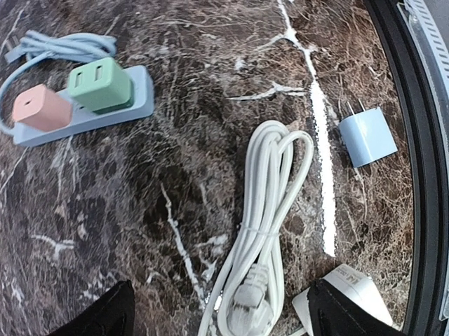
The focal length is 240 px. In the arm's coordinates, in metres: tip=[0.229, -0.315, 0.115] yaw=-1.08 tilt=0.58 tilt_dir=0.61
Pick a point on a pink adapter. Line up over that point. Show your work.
Pink adapter: pixel (39, 108)
Where the gripper would land: (232, 254)
Offset right in the picture ≈ -0.149 m
Offset up in the picture ≈ 0.113 m
Picture right, in the arm's axes = (cos(yaw), sin(yaw)) = (cos(-1.08), sin(-1.08)) = (0.471, -0.882)
Picture up, in the arm's axes = (-sin(yaw), cos(yaw)) = (0.882, 0.471)
Move = offset right × picture right + offset up × picture up = -0.149 × (0.471, -0.882) + 0.113 × (0.882, 0.471) = (0.029, 0.185) m
Goal = tip + move = (0.229, -0.315) + (0.029, 0.185) = (0.258, -0.130) m
Length of the move = √(0.029² + 0.185²) = 0.187 m
Lined up already (within 0.02 m)? 0.187 ≥ 0.02, so no
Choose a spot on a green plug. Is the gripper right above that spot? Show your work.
Green plug: pixel (100, 85)
Where the gripper would land: (232, 254)
Offset right in the picture ≈ -0.086 m
Offset up in the picture ≈ 0.120 m
Picture right, in the arm's axes = (cos(yaw), sin(yaw)) = (cos(-1.08), sin(-1.08)) = (0.471, -0.882)
Picture up, in the arm's axes = (-sin(yaw), cos(yaw)) = (0.882, 0.471)
Move = offset right × picture right + offset up × picture up = -0.086 × (0.471, -0.882) + 0.120 × (0.882, 0.471) = (0.065, 0.132) m
Goal = tip + move = (0.229, -0.315) + (0.065, 0.132) = (0.294, -0.183) m
Length of the move = √(0.065² + 0.132²) = 0.147 m
Lined up (within 0.02 m)? 0.147 ≥ 0.02, so no
